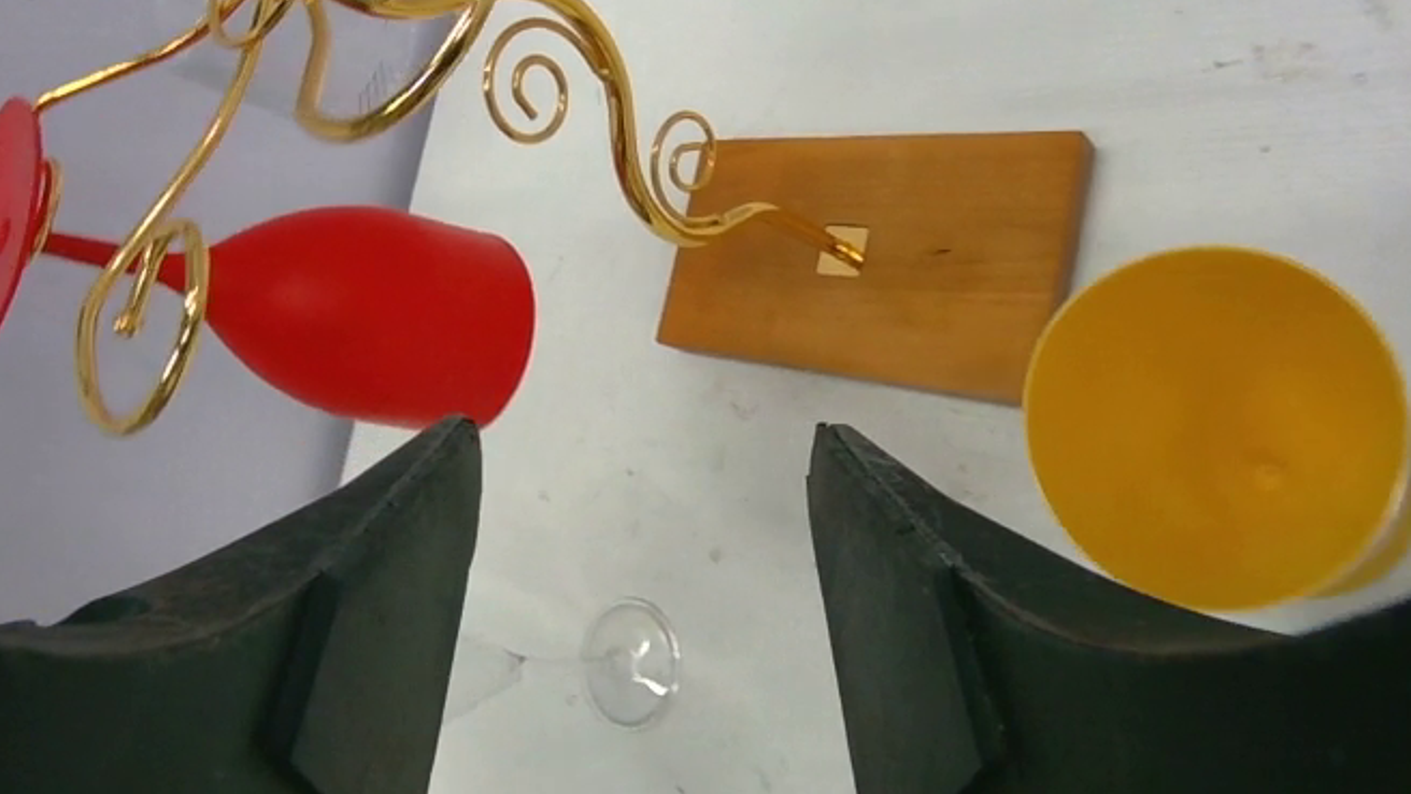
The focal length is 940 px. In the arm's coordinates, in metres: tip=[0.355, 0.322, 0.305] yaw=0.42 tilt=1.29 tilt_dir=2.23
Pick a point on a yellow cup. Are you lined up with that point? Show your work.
Yellow cup: pixel (1214, 401)
Going straight down, the gripper lands at: (1129, 554)
Error right in the picture ≈ 0.055 m
Error up in the picture ≈ 0.031 m
Picture right, in the arm's axes = (cos(yaw), sin(yaw)) = (cos(0.42), sin(0.42)) = (0.913, 0.408)
Picture up, in the arm's axes = (-sin(yaw), cos(yaw)) = (-0.408, 0.913)
Move = error right × picture right + error up × picture up = 0.055 × (0.913, 0.408) + 0.031 × (-0.408, 0.913) = (0.038, 0.051) m
Target = tip + move = (0.355, 0.322) + (0.038, 0.051) = (0.393, 0.373) m
Distance to move = √(0.038² + 0.051²) = 0.064 m
Lined up (within 0.02 m)? 0.064 ≥ 0.02, so no
